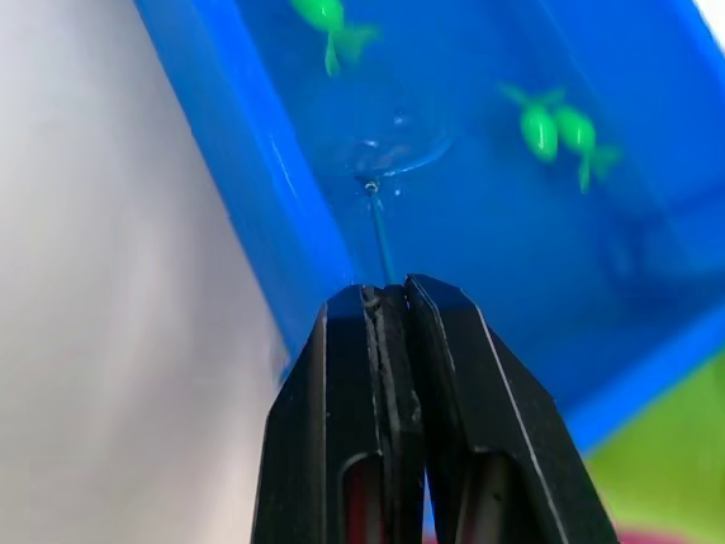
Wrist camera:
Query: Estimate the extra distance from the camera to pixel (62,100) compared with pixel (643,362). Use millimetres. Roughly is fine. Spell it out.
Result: thirty-six millimetres
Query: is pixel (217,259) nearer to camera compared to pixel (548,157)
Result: yes
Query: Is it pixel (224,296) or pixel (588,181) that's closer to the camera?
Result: pixel (224,296)
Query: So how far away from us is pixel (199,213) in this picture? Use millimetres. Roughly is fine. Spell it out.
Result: one hundred seventy-five millimetres
